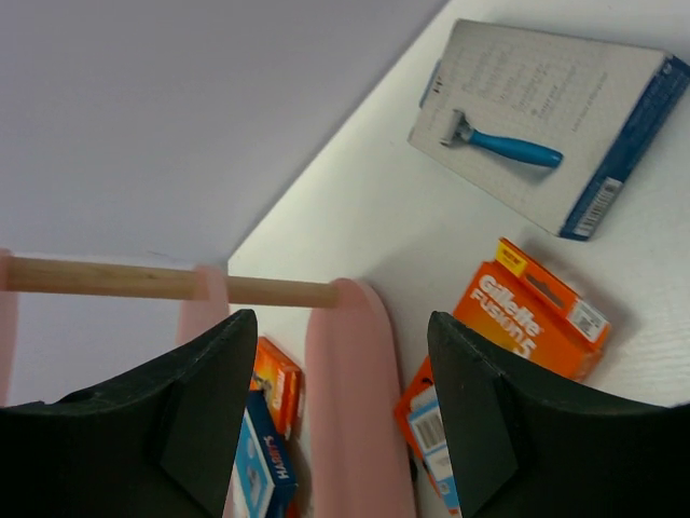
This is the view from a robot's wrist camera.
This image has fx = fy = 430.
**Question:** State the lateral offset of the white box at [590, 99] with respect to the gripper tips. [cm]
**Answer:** Right 15.1 cm

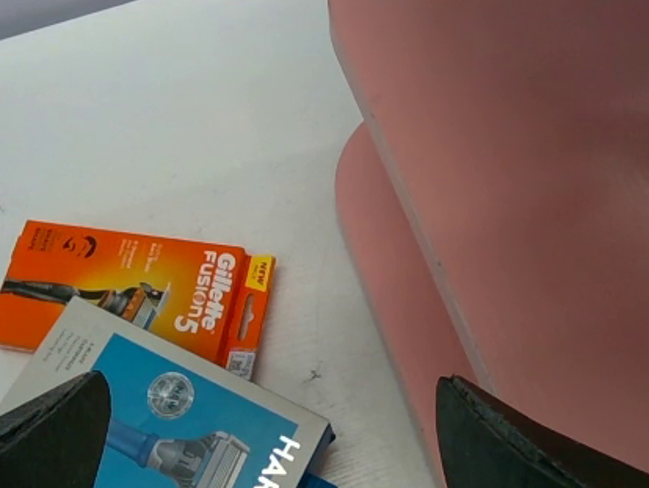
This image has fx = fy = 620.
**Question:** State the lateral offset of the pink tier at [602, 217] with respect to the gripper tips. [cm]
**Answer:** Right 12.6 cm

